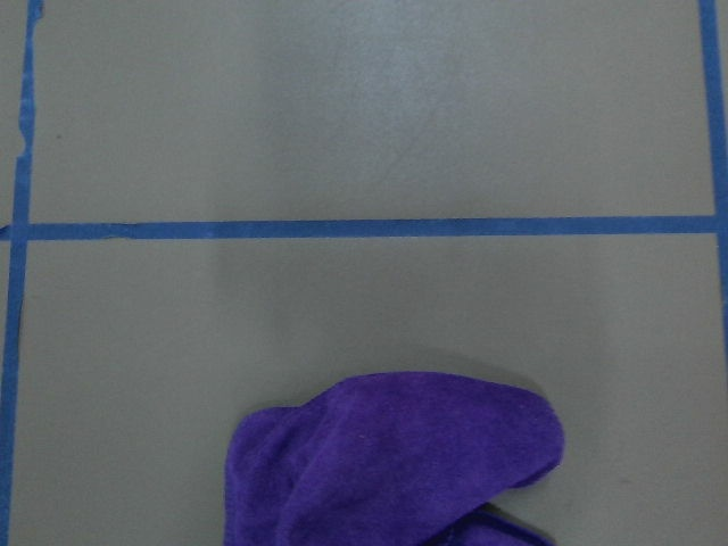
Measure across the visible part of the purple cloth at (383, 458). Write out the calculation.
Physical size ≈ 16.9 cm
Edges: (228, 458), (560, 458)
Apparent size = 560 - 228 = 332 px
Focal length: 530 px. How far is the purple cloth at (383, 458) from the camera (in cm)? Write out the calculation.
Distance = focal length * physical size / apparent size = 530 * 16.9 / 332 = 27.0 cm
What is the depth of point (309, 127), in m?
0.307
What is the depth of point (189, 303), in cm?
30.0
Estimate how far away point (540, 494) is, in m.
0.284
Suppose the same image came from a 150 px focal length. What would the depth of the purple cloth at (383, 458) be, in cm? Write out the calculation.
Distance = focal length * physical size / apparent size = 150 * 16.9 / 332 = 7.6 cm
